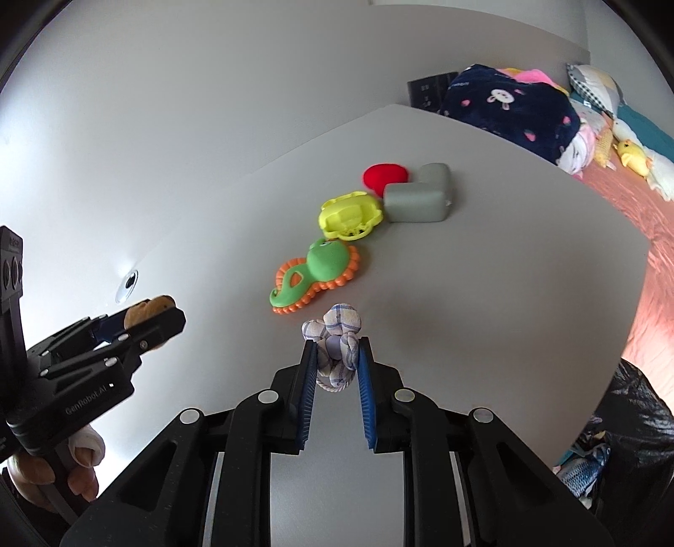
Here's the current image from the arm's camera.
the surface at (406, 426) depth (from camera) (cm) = 6.7
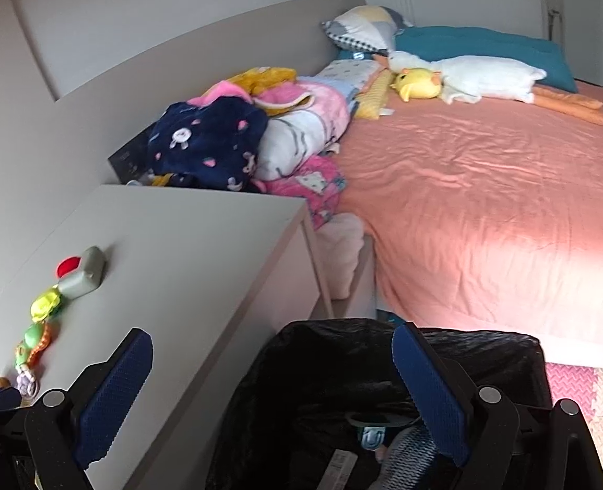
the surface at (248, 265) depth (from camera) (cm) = 32.7
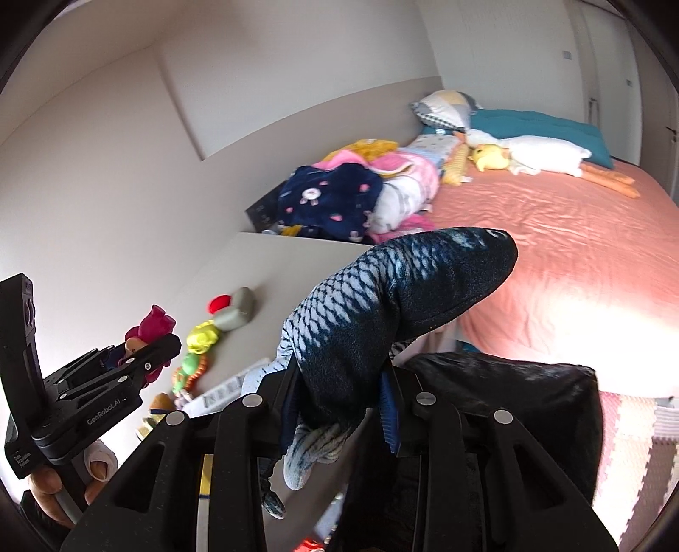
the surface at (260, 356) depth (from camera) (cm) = 32.5
